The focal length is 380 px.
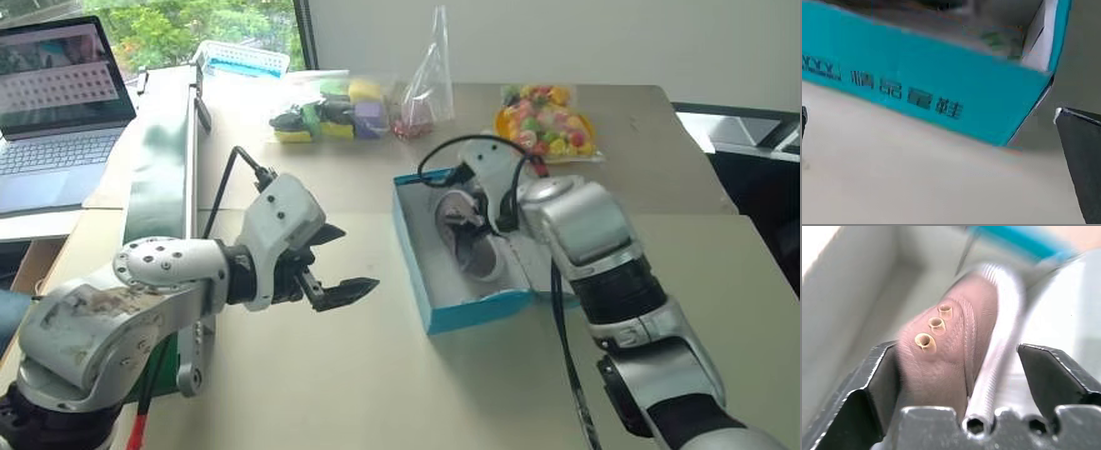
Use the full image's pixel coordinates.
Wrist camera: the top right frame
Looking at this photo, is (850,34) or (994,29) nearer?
(850,34)

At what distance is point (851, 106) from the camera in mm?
265

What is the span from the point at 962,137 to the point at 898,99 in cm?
5.3

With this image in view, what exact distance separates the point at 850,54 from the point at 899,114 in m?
0.063

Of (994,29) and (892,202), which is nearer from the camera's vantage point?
(892,202)

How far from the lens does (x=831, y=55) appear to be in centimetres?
23.0

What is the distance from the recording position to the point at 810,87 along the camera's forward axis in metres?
0.268

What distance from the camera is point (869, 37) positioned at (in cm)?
20.6

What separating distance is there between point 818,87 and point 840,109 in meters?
0.026

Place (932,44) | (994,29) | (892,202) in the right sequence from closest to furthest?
(932,44)
(892,202)
(994,29)

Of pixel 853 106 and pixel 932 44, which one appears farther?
pixel 853 106

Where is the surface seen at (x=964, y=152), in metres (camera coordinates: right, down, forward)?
(0.008, 0.028, 0.260)

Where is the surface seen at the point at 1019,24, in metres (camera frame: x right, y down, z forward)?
(0.055, -0.072, 0.314)

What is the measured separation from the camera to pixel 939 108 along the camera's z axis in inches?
9.64

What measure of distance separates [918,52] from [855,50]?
0.137 feet

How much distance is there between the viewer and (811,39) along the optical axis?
0.222m

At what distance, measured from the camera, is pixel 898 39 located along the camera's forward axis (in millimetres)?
201

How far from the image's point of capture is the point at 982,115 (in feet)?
0.780

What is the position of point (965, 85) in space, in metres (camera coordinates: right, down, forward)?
(0.007, -0.016, 0.218)

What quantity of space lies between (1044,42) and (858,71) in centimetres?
11.6

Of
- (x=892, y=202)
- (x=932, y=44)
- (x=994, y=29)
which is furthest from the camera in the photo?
(x=994, y=29)

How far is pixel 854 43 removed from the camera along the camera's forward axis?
0.701 feet
